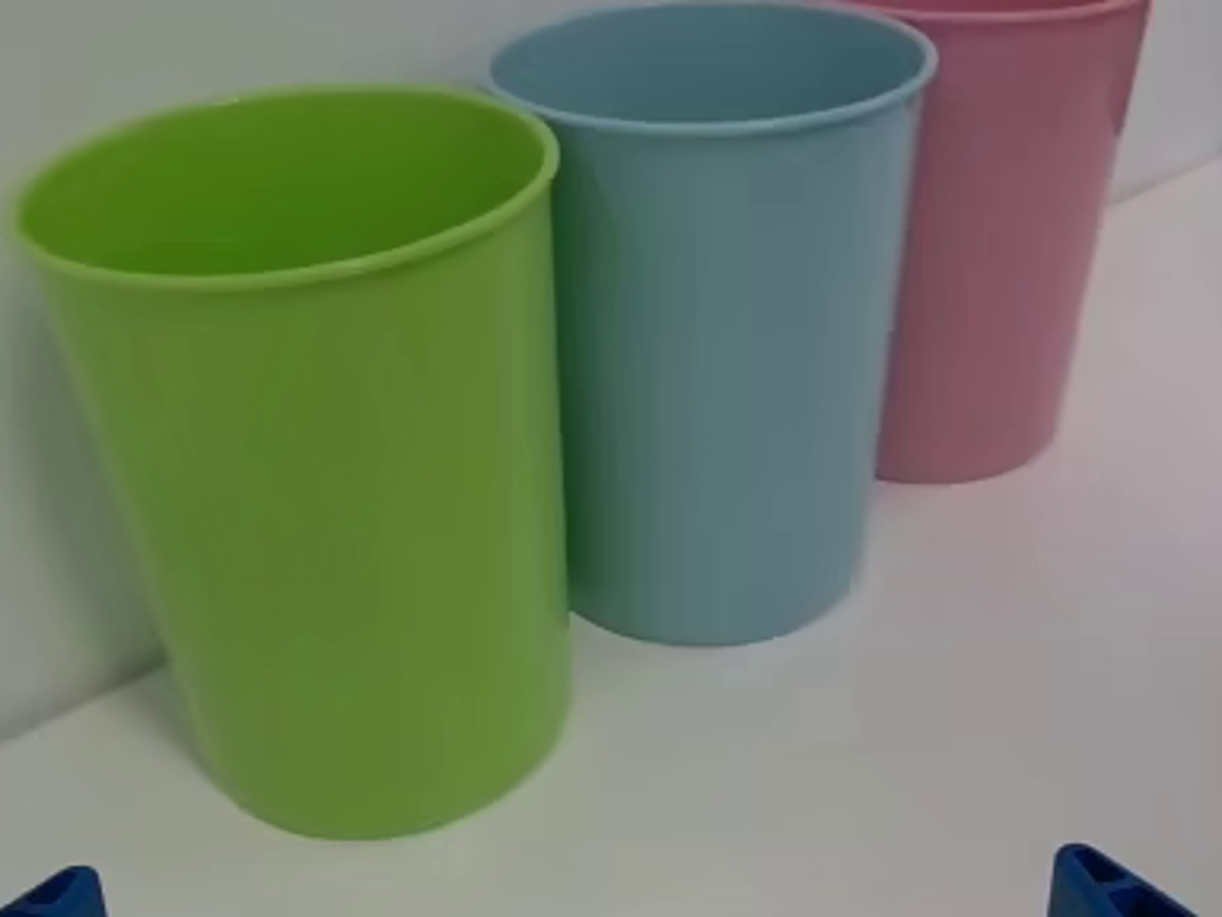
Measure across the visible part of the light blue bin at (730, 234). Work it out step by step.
Real span ~ 26.7 cm
Opposite edges: (705, 0), (772, 636)
Span in pixels = sqrt((772 - 705)**2 + (636 - 0)**2) = 640 px
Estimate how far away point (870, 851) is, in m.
0.438
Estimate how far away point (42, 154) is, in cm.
41.6
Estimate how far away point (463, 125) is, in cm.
43.3
